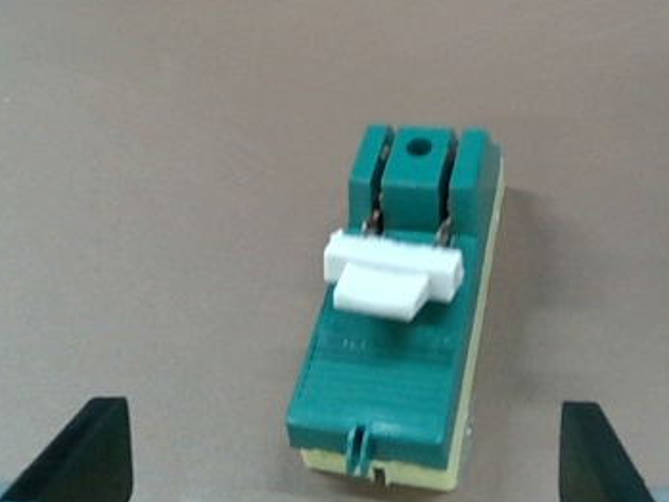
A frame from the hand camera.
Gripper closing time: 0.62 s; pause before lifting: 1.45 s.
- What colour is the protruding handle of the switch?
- White.
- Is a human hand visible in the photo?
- No.
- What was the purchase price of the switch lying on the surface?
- The photo cannot show this.
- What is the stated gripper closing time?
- 0.62 s.
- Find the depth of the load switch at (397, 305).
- 7.6 inches
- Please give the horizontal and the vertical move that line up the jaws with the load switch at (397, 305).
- right 0.5 inches and up 0.9 inches
